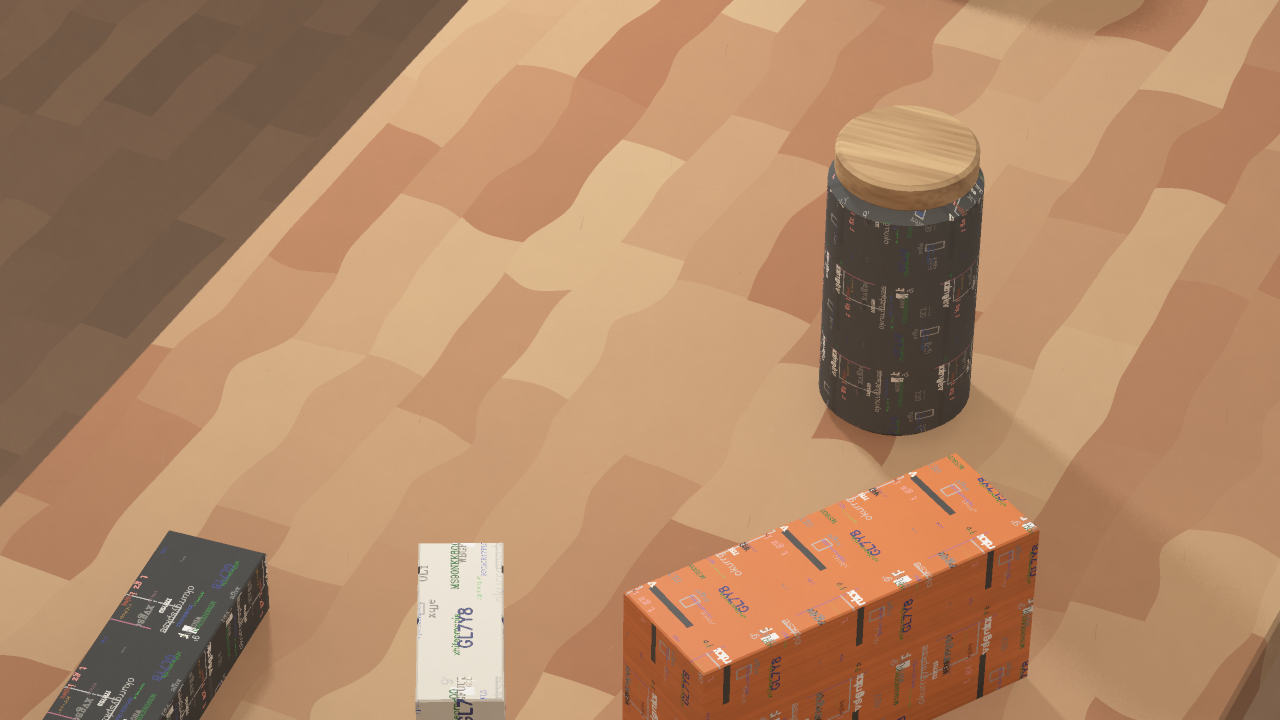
Q: Tell me the distance from the viewpoint to the jar near (x=900, y=270). Give it in feet.
A: The range from the camera to the jar near (x=900, y=270) is 6.9 ft.
Q: Tell me the distance from the viewpoint to the point at (x=182, y=593). Give it in feet.
A: The camera sees the point at (x=182, y=593) at a depth of 6.7 ft.
Q: how far away is the box near (x=844, y=611) from the camera in this shot
Give it in feet.
A: The picture puts the box near (x=844, y=611) at a depth of 6.4 ft.
Q: what is distance of the point at (x=855, y=476) to the camera
Give it in feet.
A: The distance between the lens and the point at (x=855, y=476) is 7.1 ft.
Q: Tell me the distance from the viewpoint to the point at (x=896, y=281). Give it in feet.
A: The point at (x=896, y=281) is at a depth of 6.9 ft.
